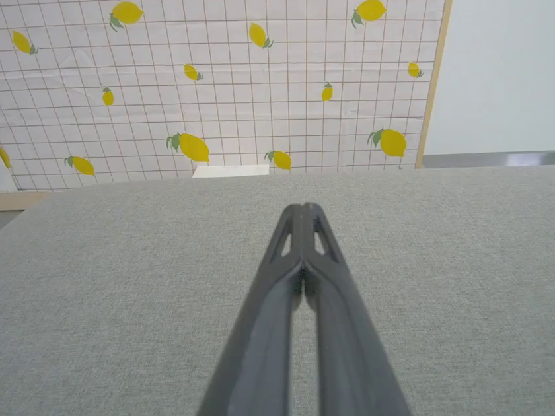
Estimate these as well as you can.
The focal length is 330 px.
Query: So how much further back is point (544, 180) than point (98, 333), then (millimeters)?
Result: 159 mm
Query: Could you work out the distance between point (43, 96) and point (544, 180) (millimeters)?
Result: 1131 mm
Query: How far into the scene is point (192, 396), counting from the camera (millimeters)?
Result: 213 mm
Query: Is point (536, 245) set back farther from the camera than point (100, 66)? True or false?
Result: false
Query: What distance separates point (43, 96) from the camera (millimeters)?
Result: 880 mm
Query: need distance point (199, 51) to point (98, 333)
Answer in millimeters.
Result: 757 mm
